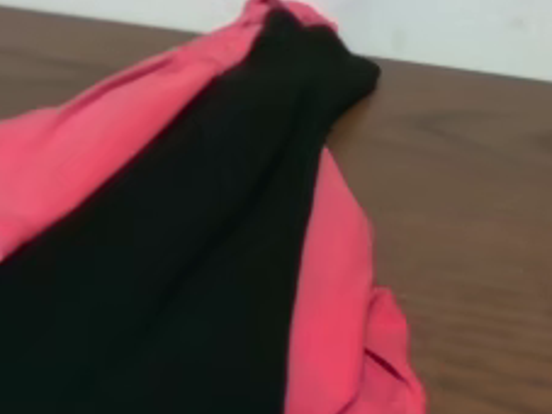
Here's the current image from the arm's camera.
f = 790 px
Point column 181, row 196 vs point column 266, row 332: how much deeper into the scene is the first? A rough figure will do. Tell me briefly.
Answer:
In this image, point column 181, row 196 is behind point column 266, row 332 by roughly 0.06 m.
